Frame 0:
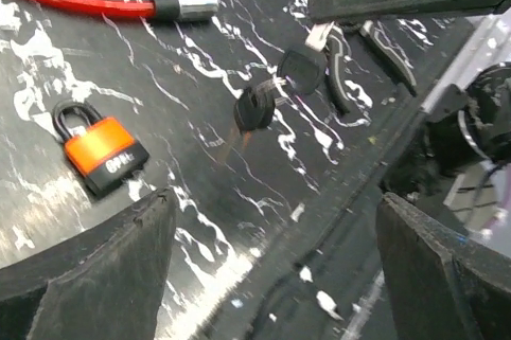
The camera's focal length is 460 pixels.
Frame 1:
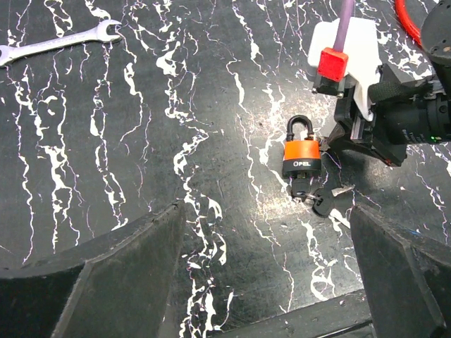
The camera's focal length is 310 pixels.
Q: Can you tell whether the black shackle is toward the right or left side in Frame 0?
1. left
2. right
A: 1. left
